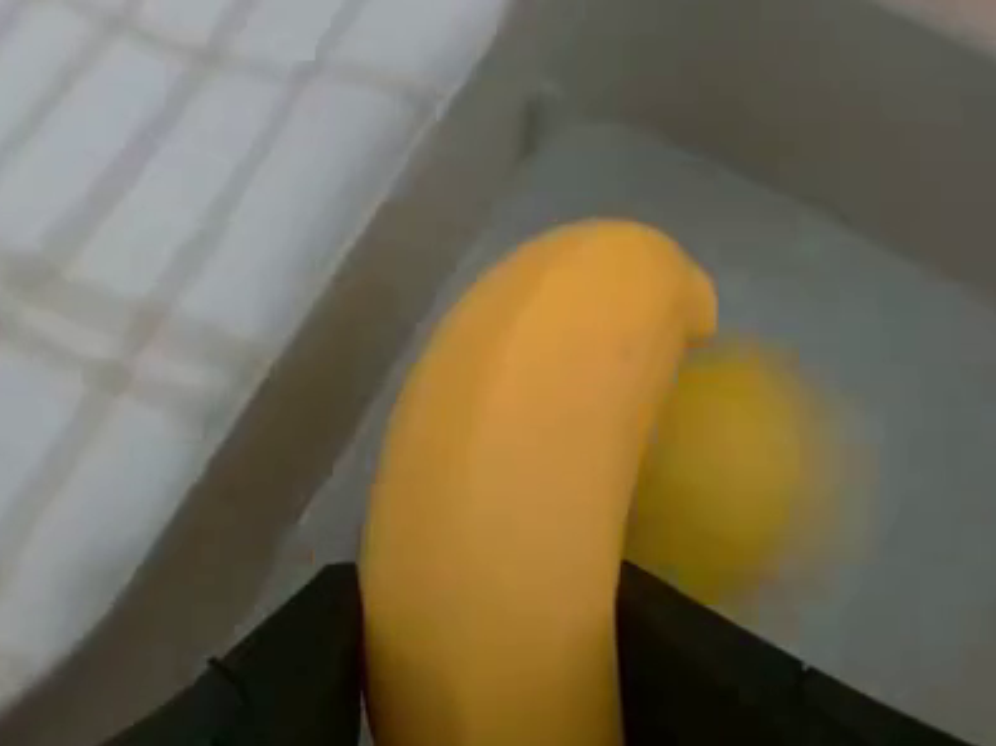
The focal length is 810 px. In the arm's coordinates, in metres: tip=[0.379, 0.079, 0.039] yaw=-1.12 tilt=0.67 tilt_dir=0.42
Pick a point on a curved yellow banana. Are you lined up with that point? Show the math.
Curved yellow banana: pixel (528, 505)
Where the gripper would land, going straight down: (478, 592)
Error right in the picture ≈ 0.003 m
Error up in the picture ≈ 0.007 m
Picture right, in the arm's axes = (cos(yaw), sin(yaw)) = (cos(-1.12), sin(-1.12)) = (0.436, -0.900)
Picture up, in the arm's axes = (-sin(yaw), cos(yaw)) = (0.900, 0.436)
Move = error right × picture right + error up × picture up = 0.003 × (0.436, -0.900) + 0.007 × (0.900, 0.436) = (0.008, 0.000) m
Goal = tip + move = (0.379, 0.079) + (0.008, 0.000) = (0.387, 0.079) m
Length of the move = √(0.008² + 0.000²) = 0.008 m
Lined up (within 0.02 m)? 0.008 < 0.02, so yes
